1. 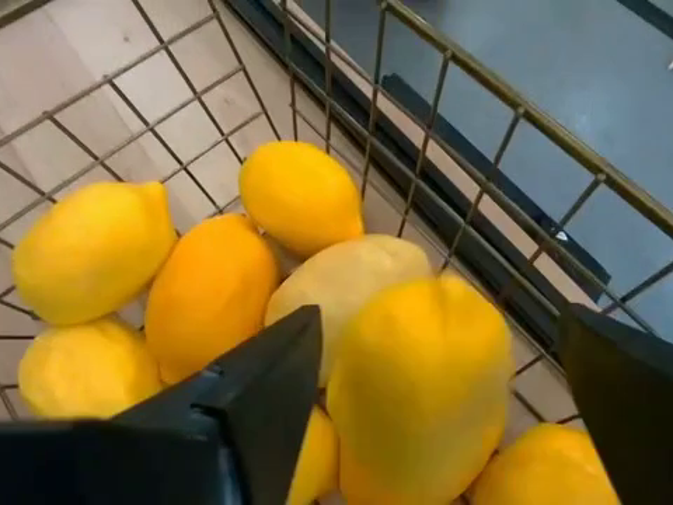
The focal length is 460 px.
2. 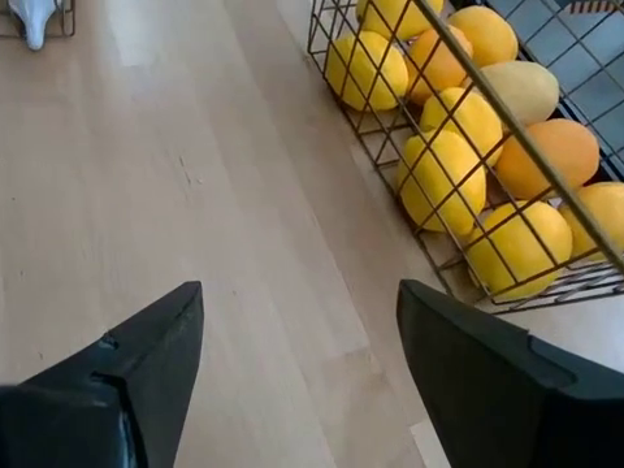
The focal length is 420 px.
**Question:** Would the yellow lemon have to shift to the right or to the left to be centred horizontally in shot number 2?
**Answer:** left

